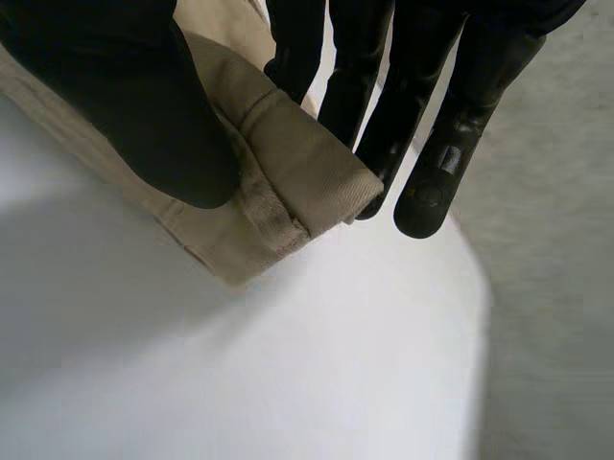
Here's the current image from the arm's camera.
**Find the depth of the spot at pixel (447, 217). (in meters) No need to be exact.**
0.62

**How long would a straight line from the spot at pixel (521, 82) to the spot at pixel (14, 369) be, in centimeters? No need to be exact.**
65

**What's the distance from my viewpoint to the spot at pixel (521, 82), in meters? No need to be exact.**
0.55

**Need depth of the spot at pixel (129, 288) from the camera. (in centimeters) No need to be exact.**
17

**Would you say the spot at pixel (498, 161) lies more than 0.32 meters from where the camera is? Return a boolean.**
true

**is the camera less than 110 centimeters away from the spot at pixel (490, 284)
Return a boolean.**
true

